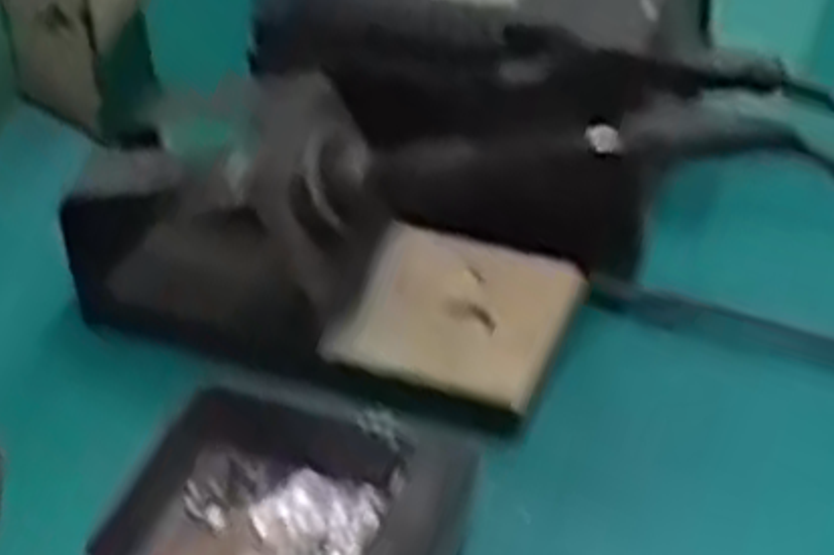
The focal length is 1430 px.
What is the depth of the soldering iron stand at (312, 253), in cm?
47.3
